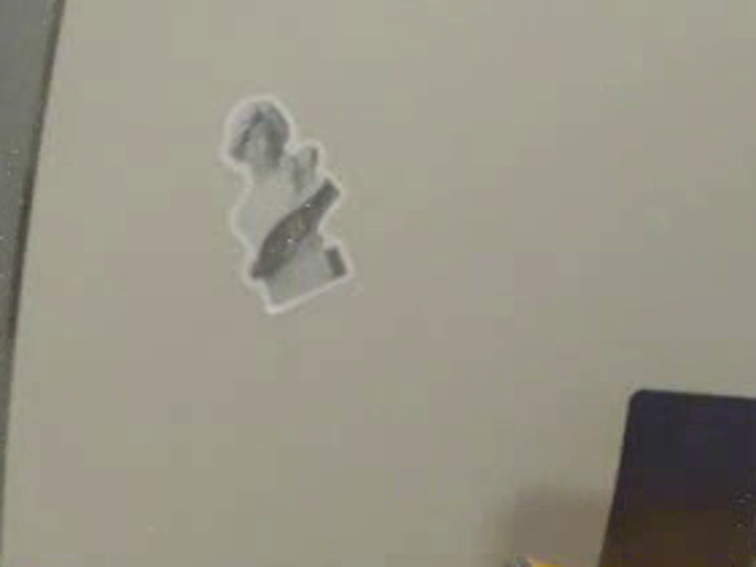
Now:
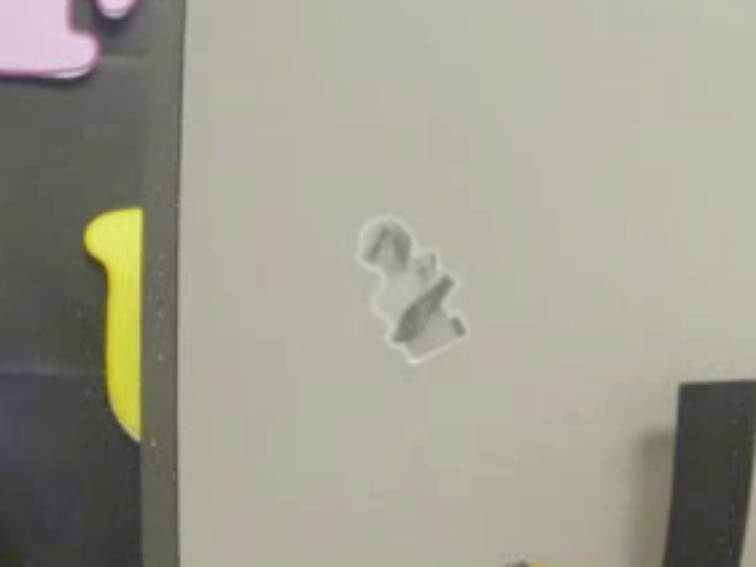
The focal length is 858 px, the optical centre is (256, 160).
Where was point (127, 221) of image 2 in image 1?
out of view
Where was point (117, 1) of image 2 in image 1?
out of view
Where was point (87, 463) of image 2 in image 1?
out of view
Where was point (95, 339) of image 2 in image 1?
out of view
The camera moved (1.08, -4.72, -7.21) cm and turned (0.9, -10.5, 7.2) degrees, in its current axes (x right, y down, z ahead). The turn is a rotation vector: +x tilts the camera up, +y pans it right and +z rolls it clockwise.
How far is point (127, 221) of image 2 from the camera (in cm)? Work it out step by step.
Same point in image 1: out of view, so can't triangulate
Depth by eye ≈ 90.2 cm
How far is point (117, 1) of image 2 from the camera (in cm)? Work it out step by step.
Same point in image 1: out of view, so can't triangulate
Depth by eye ≈ 97.5 cm
